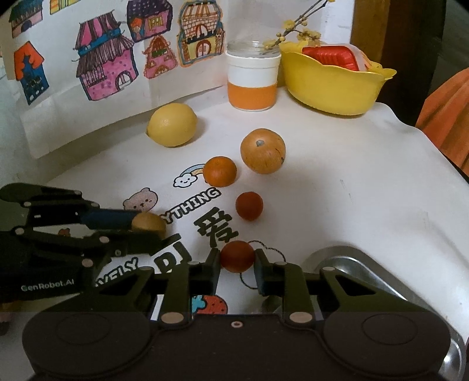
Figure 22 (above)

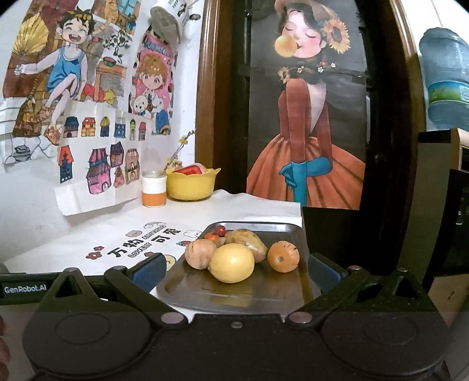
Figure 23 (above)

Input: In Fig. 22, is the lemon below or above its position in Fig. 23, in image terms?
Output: Above
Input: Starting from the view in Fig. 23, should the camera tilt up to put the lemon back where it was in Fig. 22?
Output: No
